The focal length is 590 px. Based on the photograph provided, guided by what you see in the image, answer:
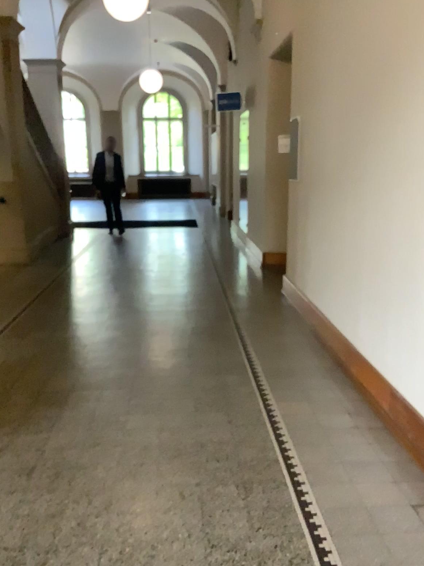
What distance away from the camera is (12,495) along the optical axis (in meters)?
2.59

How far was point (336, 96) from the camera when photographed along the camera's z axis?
4.13 metres

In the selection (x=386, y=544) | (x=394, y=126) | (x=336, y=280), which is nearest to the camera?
(x=386, y=544)

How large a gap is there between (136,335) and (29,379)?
117cm

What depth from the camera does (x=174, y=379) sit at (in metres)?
3.97

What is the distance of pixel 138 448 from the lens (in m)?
3.02

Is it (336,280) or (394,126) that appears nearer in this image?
(394,126)

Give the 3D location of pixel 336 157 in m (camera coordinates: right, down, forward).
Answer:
(0.87, -0.88, 4.17)

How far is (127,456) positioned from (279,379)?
1.36 meters

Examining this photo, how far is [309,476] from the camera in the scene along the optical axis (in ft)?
8.99

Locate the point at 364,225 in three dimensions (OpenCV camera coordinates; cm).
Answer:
(91, -34, 355)

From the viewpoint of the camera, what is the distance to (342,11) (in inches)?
156

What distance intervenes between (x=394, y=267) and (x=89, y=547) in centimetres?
197

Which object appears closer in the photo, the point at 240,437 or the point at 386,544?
the point at 386,544

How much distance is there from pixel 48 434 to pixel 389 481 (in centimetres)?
177

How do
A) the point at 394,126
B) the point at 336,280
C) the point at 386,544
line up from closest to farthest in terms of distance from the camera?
the point at 386,544 < the point at 394,126 < the point at 336,280

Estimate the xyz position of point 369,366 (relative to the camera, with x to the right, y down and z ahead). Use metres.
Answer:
(0.95, 0.50, 3.55)

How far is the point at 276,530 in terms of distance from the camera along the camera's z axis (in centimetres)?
233

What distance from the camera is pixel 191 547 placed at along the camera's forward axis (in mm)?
2233

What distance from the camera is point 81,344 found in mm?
4753

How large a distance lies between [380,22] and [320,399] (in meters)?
2.17

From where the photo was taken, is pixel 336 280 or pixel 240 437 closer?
pixel 240 437

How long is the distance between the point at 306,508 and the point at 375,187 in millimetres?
1810
